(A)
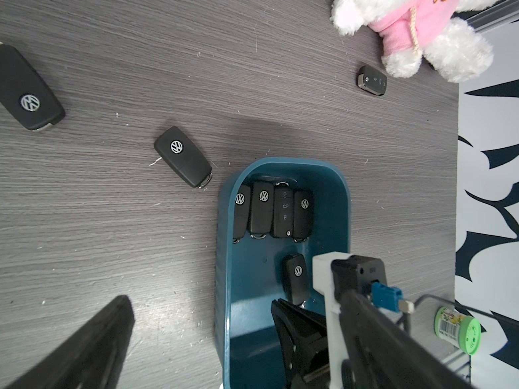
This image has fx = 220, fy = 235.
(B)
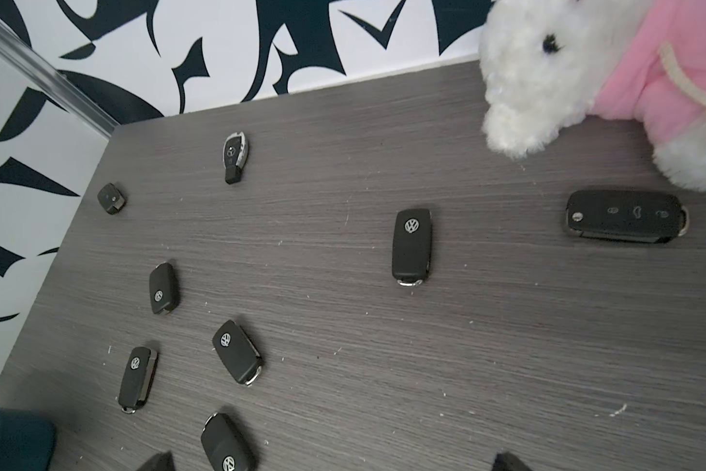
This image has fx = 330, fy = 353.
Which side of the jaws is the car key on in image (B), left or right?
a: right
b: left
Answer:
a
